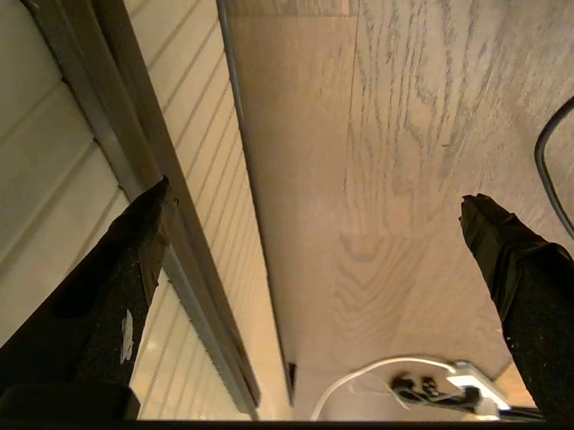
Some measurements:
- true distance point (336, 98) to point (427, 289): 390 millimeters.
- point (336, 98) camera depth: 395 millimeters.
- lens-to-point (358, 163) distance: 457 millimeters.
